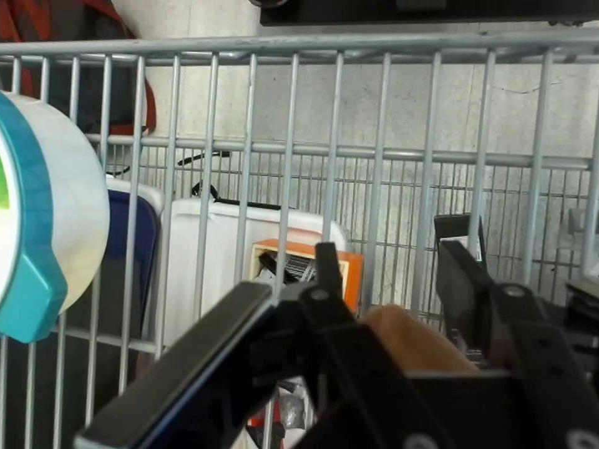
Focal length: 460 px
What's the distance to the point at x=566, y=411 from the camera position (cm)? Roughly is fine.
The point at x=566, y=411 sits about 7 cm away.
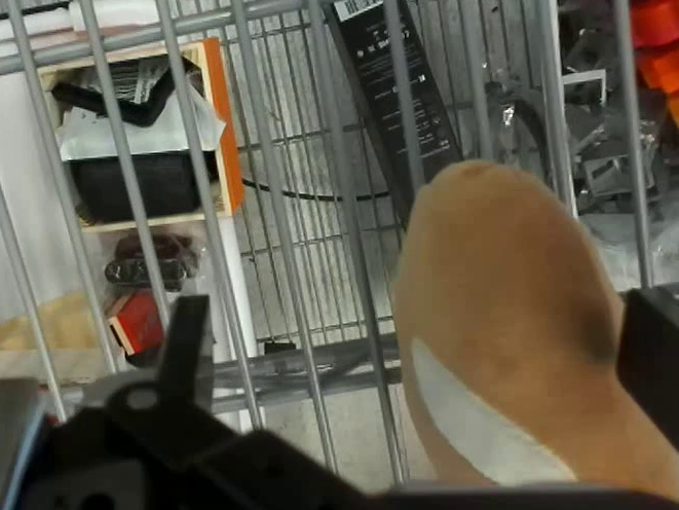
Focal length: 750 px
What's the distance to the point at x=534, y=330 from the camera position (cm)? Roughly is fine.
The point at x=534, y=330 sits about 19 cm away.
